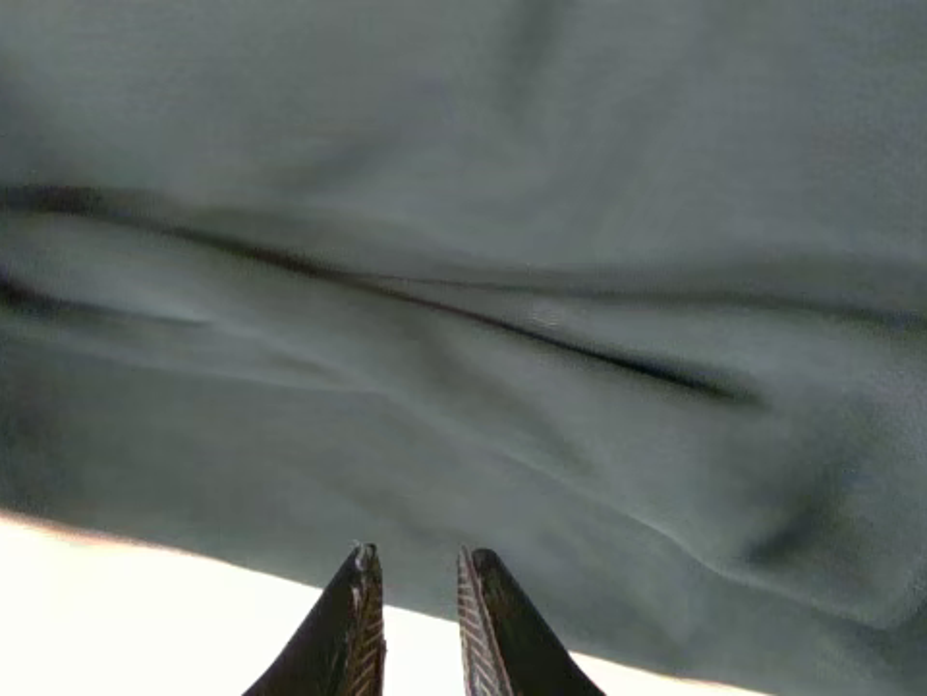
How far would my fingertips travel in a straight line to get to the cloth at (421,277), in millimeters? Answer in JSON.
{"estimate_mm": 110}
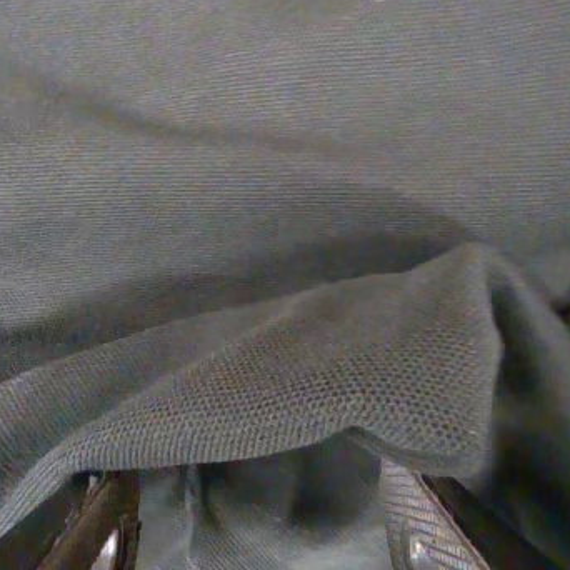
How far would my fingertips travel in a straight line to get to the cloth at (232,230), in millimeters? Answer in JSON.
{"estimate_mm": 50}
